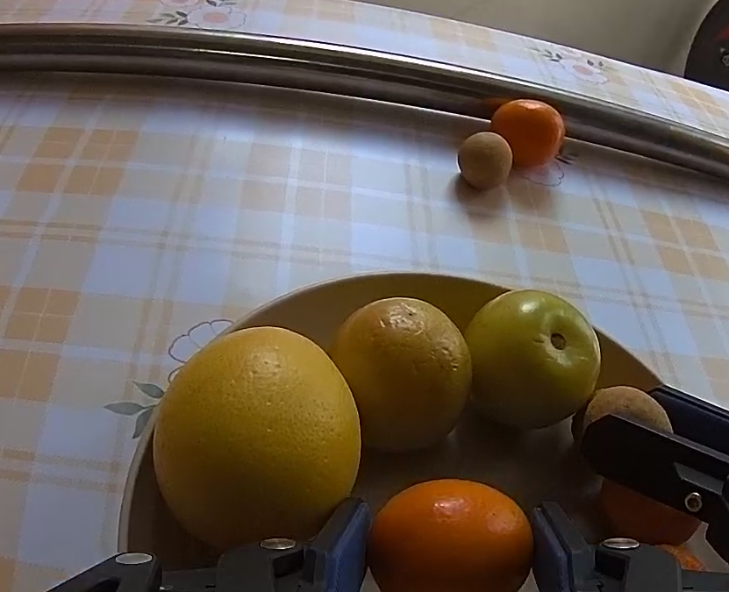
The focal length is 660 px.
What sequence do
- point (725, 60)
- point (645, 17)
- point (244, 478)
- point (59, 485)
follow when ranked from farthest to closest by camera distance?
point (645, 17) → point (725, 60) → point (59, 485) → point (244, 478)

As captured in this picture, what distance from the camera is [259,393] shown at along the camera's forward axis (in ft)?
0.501

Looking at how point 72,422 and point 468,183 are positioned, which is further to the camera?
point 468,183

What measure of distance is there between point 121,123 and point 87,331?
0.129m

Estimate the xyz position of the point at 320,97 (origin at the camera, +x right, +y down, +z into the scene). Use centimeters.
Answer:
(-2.5, -10.8, 34.7)

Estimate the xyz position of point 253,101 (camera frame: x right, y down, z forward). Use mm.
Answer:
(-60, -103, 334)

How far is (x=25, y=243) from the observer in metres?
0.243

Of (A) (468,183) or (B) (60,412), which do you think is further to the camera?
(A) (468,183)

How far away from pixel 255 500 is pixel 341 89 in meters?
0.251

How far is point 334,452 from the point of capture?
0.157 metres

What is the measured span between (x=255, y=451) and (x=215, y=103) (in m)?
0.231

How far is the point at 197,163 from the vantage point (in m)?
0.292

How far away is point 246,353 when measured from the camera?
161 millimetres

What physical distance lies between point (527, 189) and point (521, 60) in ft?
0.541

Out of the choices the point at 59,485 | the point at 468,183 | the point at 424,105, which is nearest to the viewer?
the point at 59,485

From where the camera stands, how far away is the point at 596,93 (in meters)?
0.434

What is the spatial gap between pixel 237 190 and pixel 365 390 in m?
0.136

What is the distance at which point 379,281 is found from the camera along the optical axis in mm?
225

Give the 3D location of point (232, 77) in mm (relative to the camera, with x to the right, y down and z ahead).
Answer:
(-72, -116, 332)

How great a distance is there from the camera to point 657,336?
0.277 meters

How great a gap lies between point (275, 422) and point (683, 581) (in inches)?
3.80

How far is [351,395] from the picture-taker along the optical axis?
186mm

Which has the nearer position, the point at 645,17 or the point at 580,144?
the point at 580,144
